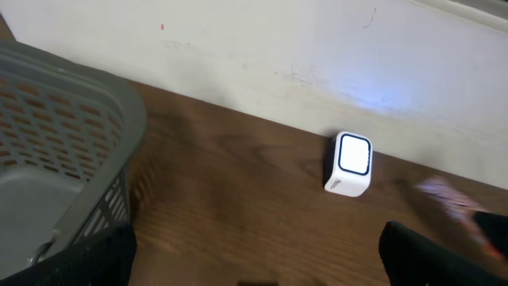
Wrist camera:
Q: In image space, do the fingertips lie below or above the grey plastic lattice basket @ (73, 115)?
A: below
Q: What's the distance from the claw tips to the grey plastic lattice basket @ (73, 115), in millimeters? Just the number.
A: 339
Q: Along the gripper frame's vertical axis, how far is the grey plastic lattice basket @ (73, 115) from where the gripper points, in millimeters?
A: 41 down
